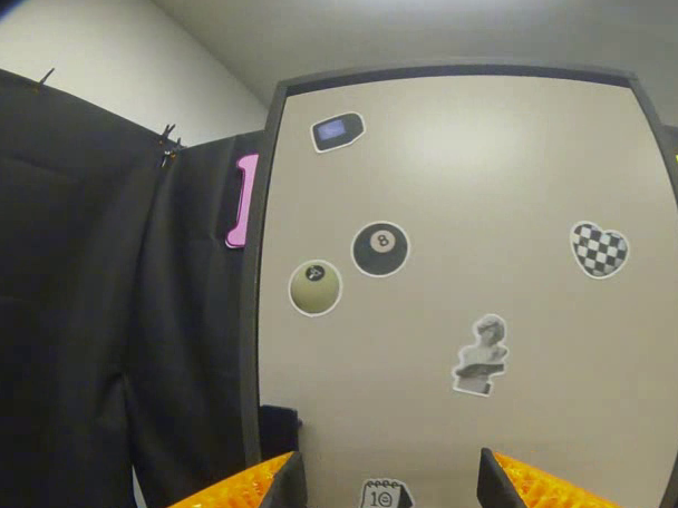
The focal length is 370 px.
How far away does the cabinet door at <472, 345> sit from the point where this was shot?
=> It's roughly 23.1 cm from the lens.
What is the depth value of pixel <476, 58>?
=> 30.0 cm or so.
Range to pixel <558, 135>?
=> Roughly 25.1 cm.
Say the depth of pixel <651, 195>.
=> The camera is 20.9 cm from pixel <651, 195>.
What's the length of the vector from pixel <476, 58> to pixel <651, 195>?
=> My estimate is 22.8 cm.
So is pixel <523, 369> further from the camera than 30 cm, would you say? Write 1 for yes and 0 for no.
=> 0
